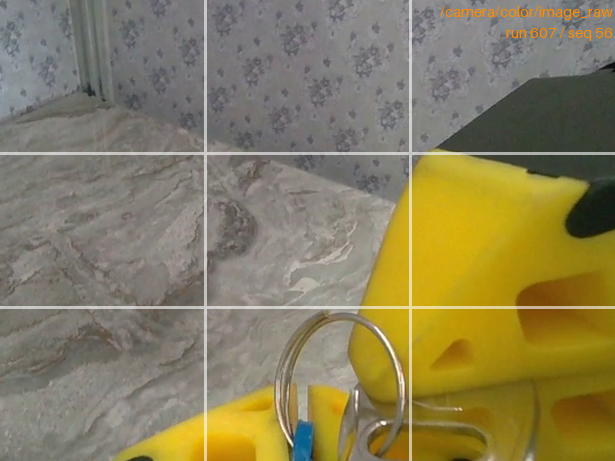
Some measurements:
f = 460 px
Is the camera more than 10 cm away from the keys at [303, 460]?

no

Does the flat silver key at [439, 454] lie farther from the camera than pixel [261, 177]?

no

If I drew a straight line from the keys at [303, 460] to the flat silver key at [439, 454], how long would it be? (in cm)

approx. 1.9 cm

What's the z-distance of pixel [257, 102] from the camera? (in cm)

approx. 76.0 cm

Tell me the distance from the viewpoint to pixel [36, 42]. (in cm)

approx. 70.0 cm

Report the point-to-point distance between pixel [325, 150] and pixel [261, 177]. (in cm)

approx. 14.7 cm

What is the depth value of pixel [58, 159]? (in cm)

approx. 61.5 cm

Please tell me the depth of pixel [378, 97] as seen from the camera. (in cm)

approx. 68.7 cm

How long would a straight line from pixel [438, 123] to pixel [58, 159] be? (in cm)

approx. 54.5 cm

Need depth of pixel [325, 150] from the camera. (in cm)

approx. 76.5 cm

